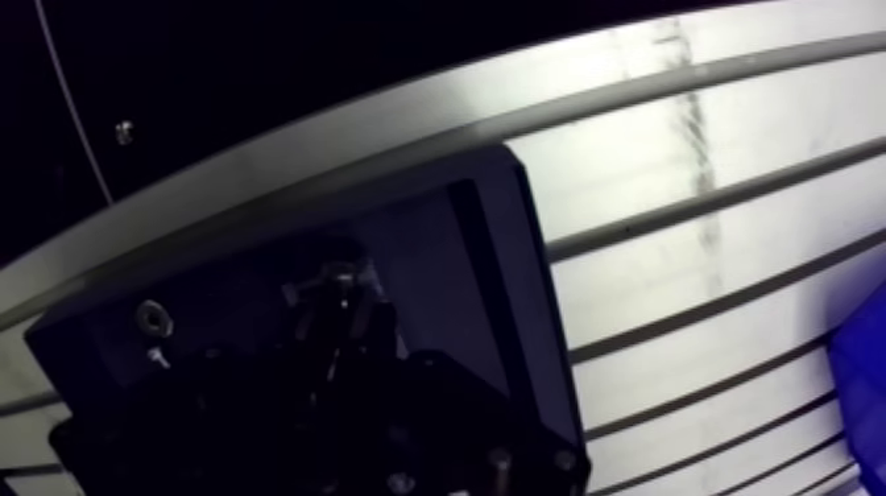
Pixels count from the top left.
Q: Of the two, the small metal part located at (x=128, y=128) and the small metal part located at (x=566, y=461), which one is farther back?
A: The small metal part located at (x=128, y=128).
